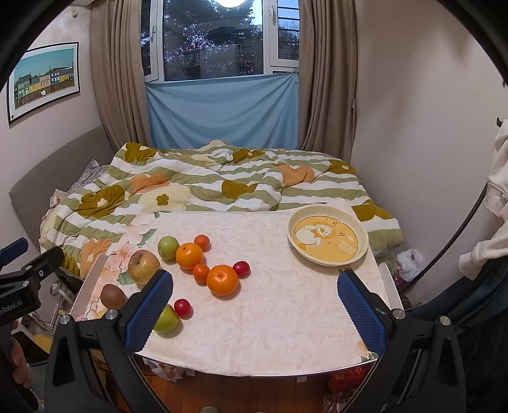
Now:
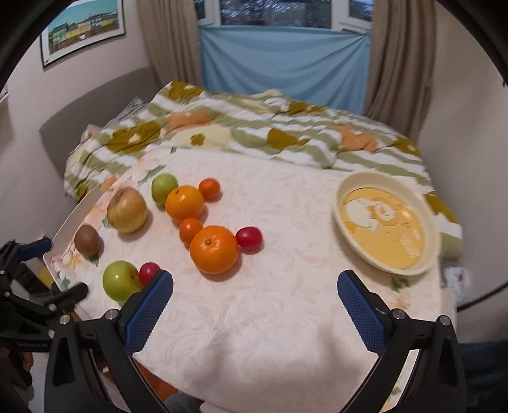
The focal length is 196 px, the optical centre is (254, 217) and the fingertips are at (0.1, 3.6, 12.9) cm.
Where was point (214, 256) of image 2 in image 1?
[226, 283]
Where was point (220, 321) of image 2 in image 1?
[240, 322]
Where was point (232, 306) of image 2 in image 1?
[244, 311]
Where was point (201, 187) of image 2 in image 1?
[196, 242]
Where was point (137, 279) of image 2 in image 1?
[175, 313]
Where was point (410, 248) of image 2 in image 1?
[347, 248]
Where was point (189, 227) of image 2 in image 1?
[200, 270]
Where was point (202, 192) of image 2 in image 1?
[200, 246]
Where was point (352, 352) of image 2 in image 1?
[327, 318]
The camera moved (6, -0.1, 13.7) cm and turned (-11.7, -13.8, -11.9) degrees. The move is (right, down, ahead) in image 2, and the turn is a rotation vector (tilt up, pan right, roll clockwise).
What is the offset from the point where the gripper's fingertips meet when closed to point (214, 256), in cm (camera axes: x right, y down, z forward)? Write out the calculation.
Match in image 1: (226, 283)
Lens distortion: small
Without the rotation = (226, 283) rotated by (11.7, 13.8, 11.9) degrees = (265, 238)
Parallax in x = 265 - 214 = 51 px
Pixels from centre = 265 - 254 = 11 px
Depth = (focal length · move right - pixels from centre · move ahead) / parallax = (196 · 6 - 11 · 13.7) / 51 = (1176 - 150.7) / 51 = 1025.3 / 51 = 20.1 cm
Right of the camera ≈ -4.2 cm
Down from the camera ≈ 4.2 cm
Offset = (right, down, depth) - fingertips = (-4.2, 4.2, 20.1) - (0.1, 3.6, 12.9) = (-4.3, 0.6, 7.2) cm
Between the fingers? no
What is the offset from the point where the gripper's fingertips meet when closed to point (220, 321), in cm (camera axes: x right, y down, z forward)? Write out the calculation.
Match in image 1: (240, 322)
Lens distortion: large, but it mostly cancels out here
Without the rotation = (240, 322) rotated by (11.7, 13.8, 11.9) degrees = (271, 275)
Parallax in x = 271 - 220 = 51 px
Pixels from centre = 271 - 254 = 17 px
Depth = (focal length · move right - pixels from centre · move ahead) / parallax = (196 · 6 - 17 · 13.7) / 51 = (1176 - 232.9) / 51 = 943.1 / 51 = 18.5 cm
Right of the camera ≈ -3.6 cm
Down from the camera ≈ 11.0 cm
Offset = (right, down, depth) - fingertips = (-3.6, 11.0, 18.5) - (0.1, 3.6, 12.9) = (-3.7, 7.4, 5.6) cm
Between the fingers? no
